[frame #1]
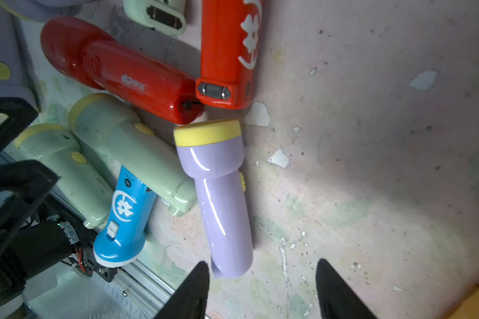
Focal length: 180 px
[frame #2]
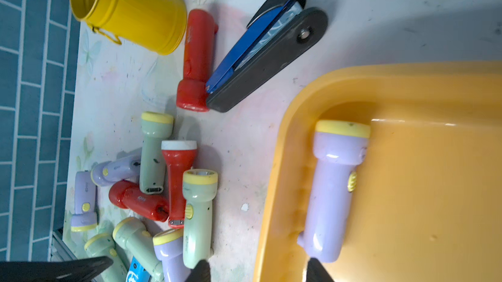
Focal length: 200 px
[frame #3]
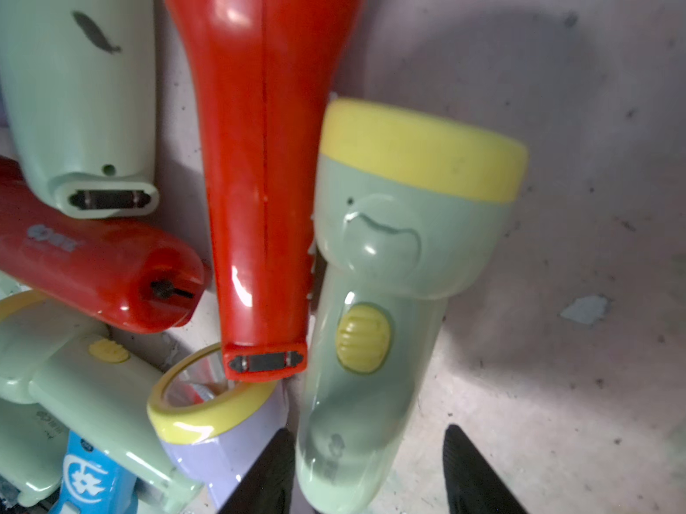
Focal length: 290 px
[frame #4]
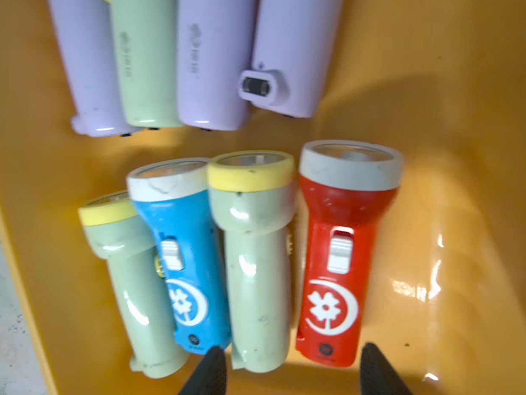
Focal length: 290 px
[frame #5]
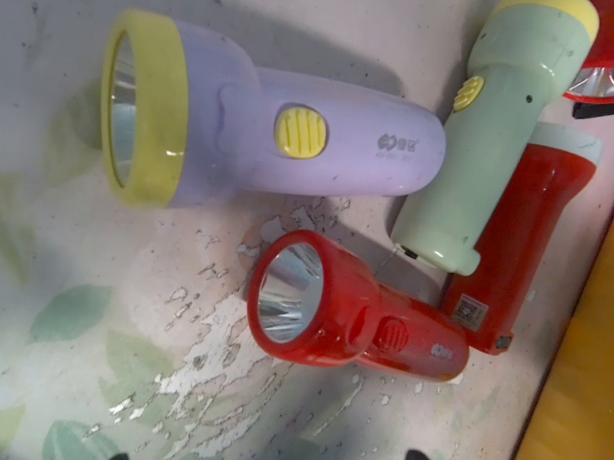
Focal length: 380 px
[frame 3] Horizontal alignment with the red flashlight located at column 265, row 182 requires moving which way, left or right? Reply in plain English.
Easy: left.
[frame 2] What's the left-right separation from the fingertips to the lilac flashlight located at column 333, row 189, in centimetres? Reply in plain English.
It comes to 7.0 cm right.
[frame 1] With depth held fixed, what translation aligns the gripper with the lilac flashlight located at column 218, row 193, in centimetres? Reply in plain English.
Shift it 2.9 cm left and 1.3 cm up.
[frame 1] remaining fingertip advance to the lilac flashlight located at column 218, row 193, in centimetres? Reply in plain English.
4.4 cm from the fingertips.
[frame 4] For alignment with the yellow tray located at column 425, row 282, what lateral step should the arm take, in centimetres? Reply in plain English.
8.0 cm right, more or less.
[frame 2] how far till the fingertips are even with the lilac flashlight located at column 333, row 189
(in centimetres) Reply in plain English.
That'd be 8.5 cm.
